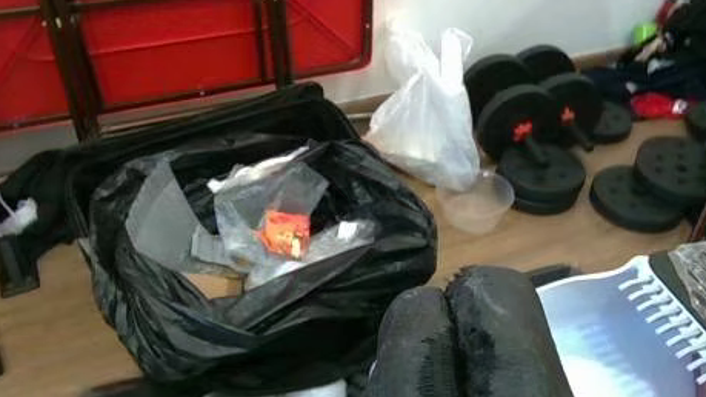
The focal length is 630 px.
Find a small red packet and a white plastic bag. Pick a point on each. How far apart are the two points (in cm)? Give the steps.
Small red packet: pixel (283, 234), depth ≈ 100.7 cm
White plastic bag: pixel (420, 126), depth ≈ 138.3 cm
Difference across the image ≈ 31.2 cm
Depth difference = 138.3 - 100.7 = 37.6 cm
Straight-line distance = √(difference across the image² + depth difference²) = √(31.2² + 37.6²) = 48.9 cm
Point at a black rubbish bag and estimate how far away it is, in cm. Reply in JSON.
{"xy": [302, 330], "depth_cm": 83.2}
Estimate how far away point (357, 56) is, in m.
1.41
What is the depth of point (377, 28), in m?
1.47
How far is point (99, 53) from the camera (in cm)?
115.4
